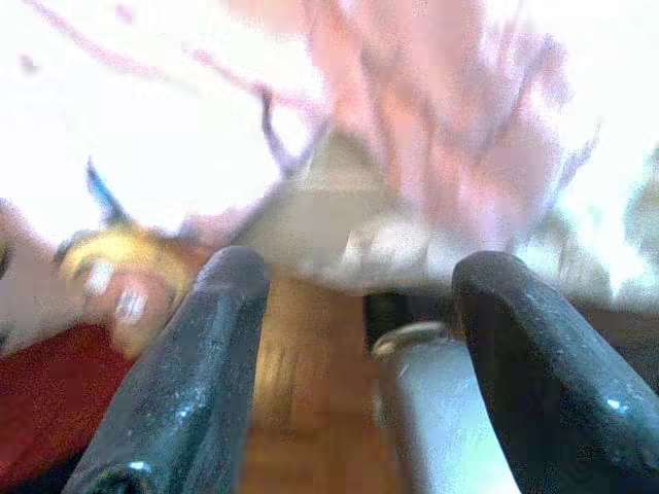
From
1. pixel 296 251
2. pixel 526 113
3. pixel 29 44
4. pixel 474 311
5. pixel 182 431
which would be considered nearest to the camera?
pixel 182 431

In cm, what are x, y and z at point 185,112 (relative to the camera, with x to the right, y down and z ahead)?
(-7.5, -7.0, 21.7)

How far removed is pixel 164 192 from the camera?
22.4 cm

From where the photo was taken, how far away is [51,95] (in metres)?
0.209

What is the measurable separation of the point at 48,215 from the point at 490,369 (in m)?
0.229

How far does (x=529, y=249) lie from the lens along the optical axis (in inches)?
9.74

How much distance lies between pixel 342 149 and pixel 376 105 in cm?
3.6

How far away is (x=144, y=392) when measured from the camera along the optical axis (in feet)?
0.187

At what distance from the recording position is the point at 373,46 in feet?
0.565

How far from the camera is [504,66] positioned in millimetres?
159

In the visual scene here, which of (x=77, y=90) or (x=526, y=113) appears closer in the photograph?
(x=526, y=113)

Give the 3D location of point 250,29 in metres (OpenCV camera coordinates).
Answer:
(-0.037, -0.104, 0.197)

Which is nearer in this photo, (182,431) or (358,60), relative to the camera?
(182,431)

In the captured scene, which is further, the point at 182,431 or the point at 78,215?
the point at 78,215

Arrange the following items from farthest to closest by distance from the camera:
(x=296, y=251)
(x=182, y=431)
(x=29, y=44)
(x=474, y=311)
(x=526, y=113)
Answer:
1. (x=296, y=251)
2. (x=29, y=44)
3. (x=526, y=113)
4. (x=474, y=311)
5. (x=182, y=431)

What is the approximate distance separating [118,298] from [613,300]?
294mm

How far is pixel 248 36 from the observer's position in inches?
7.85

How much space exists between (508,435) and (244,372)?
0.050 meters

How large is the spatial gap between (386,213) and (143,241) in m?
0.136

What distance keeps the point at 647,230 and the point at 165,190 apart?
0.267 m

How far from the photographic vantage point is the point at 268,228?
0.270 m

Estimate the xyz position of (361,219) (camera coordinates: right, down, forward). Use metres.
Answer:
(0.020, -0.016, 0.252)

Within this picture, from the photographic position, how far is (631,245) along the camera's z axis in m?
0.235
